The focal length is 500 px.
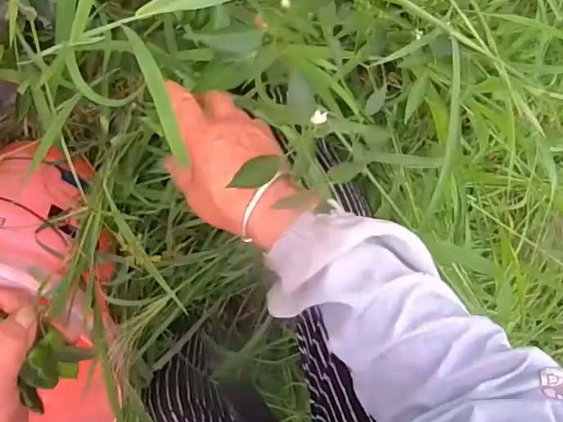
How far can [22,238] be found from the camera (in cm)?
49.2

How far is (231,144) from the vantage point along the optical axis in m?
0.346

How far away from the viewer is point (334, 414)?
1.387ft

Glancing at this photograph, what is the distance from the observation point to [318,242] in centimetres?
30.4

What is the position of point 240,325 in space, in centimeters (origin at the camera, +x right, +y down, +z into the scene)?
(-7.7, 22.3, 95.3)

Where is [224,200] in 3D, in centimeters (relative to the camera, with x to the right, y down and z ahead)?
(-3.8, -0.7, 33.8)

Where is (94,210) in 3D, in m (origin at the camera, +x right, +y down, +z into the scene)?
(-0.200, 0.004, 0.516)

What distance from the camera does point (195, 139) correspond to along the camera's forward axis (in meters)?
0.350

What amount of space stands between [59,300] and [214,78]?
261 millimetres

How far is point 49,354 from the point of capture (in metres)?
0.296

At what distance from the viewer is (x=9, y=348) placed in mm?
263

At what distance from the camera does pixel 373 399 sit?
316mm

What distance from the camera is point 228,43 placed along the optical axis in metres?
0.273
